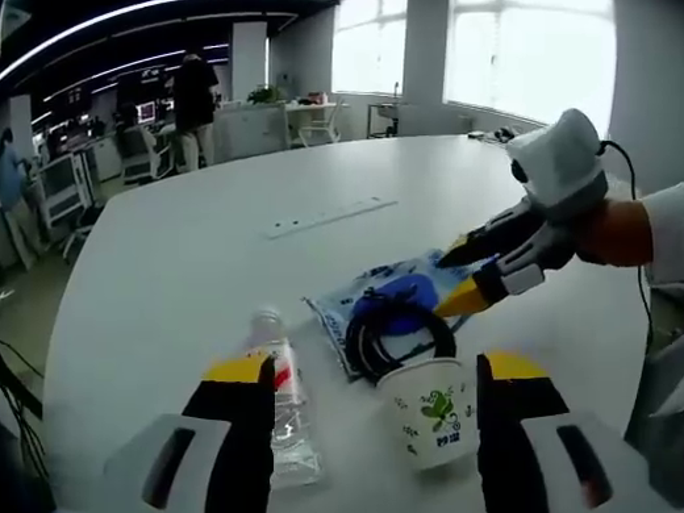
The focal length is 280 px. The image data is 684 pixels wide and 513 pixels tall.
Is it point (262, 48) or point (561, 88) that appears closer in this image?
point (561, 88)

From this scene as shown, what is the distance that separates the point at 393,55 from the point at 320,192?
10.914 ft

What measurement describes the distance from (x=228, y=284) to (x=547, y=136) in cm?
40.3

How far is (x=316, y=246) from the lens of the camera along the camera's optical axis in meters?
0.451

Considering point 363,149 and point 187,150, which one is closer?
point 363,149

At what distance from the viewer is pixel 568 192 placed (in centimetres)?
14.4

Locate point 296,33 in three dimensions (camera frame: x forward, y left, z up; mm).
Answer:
(4435, 1143, 4650)

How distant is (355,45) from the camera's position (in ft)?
10.832

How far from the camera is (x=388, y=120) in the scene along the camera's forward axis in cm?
301.8

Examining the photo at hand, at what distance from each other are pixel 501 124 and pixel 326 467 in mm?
2745

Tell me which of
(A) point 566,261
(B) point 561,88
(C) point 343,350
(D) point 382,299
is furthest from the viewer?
(B) point 561,88

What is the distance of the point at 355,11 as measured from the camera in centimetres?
301.4

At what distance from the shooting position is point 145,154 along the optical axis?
6.409 ft

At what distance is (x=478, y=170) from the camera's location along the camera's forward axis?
836 millimetres

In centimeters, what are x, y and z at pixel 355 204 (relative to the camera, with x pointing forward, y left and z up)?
(58.1, -2.9, 11.0)

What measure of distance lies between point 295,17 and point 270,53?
1354 millimetres

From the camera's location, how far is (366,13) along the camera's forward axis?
2.880 meters

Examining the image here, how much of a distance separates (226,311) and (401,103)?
3.403 metres

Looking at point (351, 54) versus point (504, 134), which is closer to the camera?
point (504, 134)

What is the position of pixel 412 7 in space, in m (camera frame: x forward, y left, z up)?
(2.210, -0.724, 2.939)

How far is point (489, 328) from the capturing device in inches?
11.54

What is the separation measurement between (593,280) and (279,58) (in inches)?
279.81

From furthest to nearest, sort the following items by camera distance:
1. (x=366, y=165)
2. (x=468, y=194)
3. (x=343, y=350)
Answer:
(x=366, y=165) → (x=468, y=194) → (x=343, y=350)
